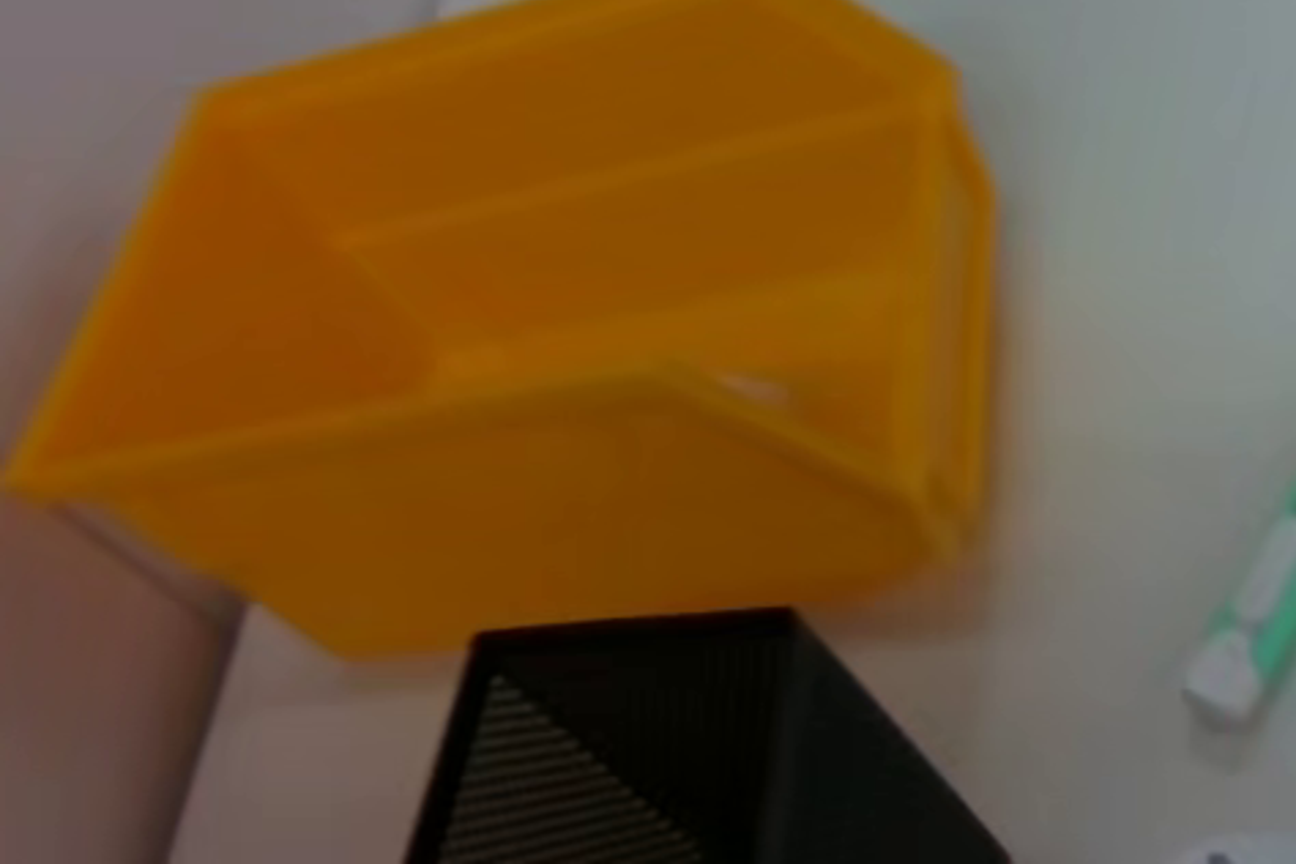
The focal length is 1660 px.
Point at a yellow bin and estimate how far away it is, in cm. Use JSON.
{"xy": [548, 348], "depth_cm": 53.3}
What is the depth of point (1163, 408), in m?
0.426
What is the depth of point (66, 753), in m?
0.457
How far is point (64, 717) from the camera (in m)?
0.460
